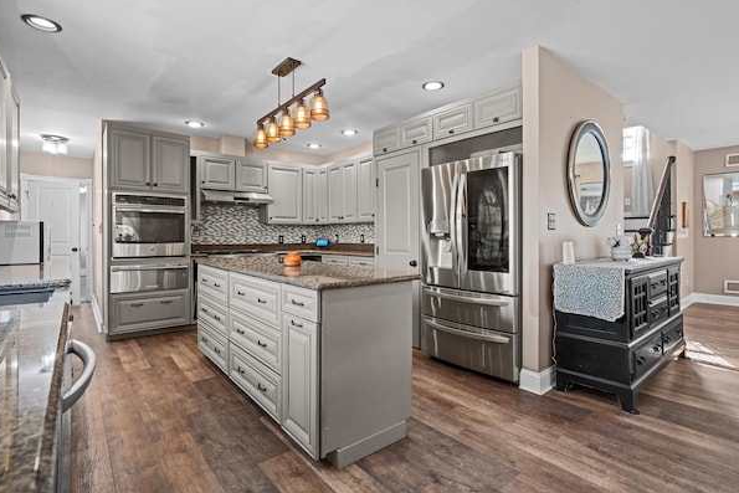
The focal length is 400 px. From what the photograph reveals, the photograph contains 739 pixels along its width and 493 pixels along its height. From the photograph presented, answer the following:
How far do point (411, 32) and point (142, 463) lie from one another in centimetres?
298

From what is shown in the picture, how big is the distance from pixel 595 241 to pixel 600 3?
1.94m

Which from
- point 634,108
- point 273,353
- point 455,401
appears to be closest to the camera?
point 273,353

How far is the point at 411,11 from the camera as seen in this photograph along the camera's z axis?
8.01 ft

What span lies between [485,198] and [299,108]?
1.53m

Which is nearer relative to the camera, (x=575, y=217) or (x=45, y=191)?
(x=575, y=217)

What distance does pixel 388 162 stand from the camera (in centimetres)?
399

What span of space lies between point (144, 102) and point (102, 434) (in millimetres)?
3127

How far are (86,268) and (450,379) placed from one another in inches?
263

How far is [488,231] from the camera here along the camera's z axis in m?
3.06

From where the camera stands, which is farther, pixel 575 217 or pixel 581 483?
pixel 575 217

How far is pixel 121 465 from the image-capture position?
193 cm

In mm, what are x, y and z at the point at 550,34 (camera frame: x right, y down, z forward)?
(1224, -1436, 2696)

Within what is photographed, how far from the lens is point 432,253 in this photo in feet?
11.4

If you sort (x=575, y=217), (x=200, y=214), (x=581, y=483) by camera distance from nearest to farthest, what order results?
1. (x=581, y=483)
2. (x=575, y=217)
3. (x=200, y=214)

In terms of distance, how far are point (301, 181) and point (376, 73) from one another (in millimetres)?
2816

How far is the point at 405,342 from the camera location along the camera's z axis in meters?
2.23

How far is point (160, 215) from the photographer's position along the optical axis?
14.6 feet

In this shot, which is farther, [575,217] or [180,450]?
[575,217]

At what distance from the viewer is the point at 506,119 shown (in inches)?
118

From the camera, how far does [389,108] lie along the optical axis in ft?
14.1

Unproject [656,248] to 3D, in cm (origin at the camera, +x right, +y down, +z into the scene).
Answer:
(351, 3, 494)

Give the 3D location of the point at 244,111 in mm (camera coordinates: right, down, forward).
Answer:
(-1361, -1467, 4259)
